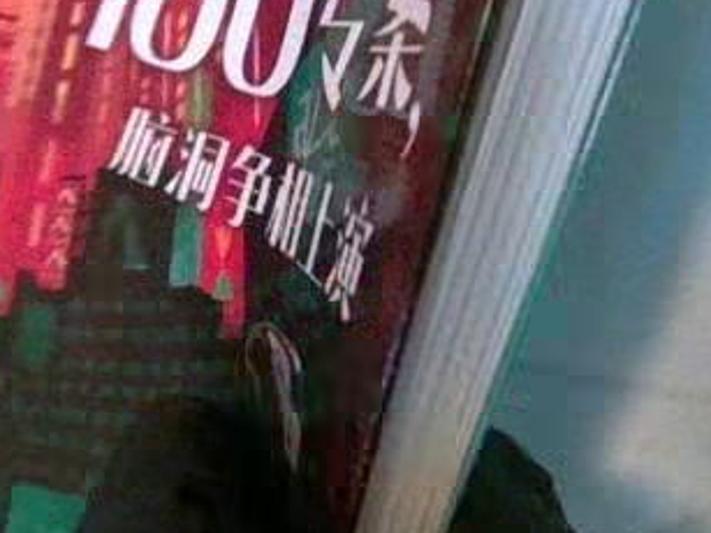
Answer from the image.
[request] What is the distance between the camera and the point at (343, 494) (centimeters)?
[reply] Its depth is about 7 centimetres.
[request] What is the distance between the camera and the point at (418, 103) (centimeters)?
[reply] Its depth is about 8 centimetres.
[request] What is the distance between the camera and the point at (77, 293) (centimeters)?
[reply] Its depth is about 12 centimetres.
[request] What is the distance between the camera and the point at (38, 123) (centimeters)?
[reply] Its depth is about 13 centimetres.
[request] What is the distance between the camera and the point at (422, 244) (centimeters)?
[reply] Its depth is about 7 centimetres.
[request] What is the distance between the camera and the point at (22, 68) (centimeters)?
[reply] Its depth is about 14 centimetres.
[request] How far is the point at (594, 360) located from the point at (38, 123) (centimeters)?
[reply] About 8 centimetres, straight-line.
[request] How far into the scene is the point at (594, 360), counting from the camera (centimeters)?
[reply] 10 centimetres from the camera.
